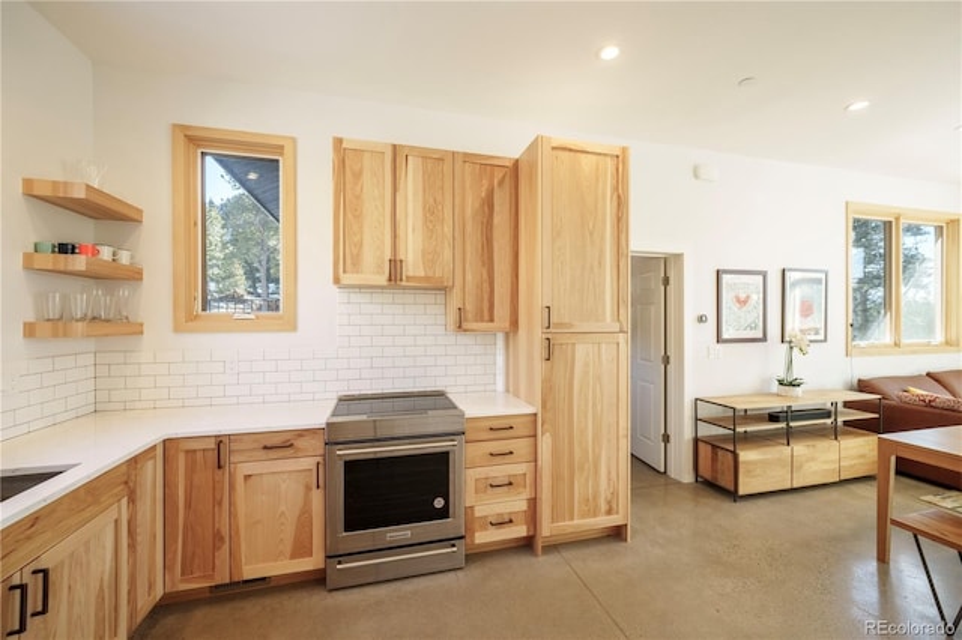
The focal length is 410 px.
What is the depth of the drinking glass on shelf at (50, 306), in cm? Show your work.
Edge pixels: (50, 291), (50, 321)
Actual span ~ 14.8 cm
Apparent span = 321 - 291 = 30 px
Distance from the camera = focal length * actual span / apparent span = 410 * 14.8 / 30 = 202.3 cm
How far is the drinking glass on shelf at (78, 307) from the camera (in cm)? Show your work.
Edge pixels: (78, 292), (78, 320)
Actual span ~ 15.3 cm
Apparent span = 320 - 292 = 28 px
Distance from the camera = focal length * actual span / apparent span = 410 * 15.3 / 28 = 224.0 cm
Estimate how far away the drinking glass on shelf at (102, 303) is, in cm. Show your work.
Edge pixels: (101, 288), (101, 320)
Actual span ~ 18.5 cm
Apparent span = 320 - 288 = 32 px
Distance from the camera = focal length * actual span / apparent span = 410 * 18.5 / 32 = 237.0 cm
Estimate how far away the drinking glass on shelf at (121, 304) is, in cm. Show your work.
Edge pixels: (121, 287), (119, 320)
Actual span ~ 19.7 cm
Apparent span = sqrt((121 - 119)**2 + (320 - 287)**2) = 33 px
Distance from the camera = focal length * actual span / apparent span = 410 * 19.7 / 33 = 244.8 cm
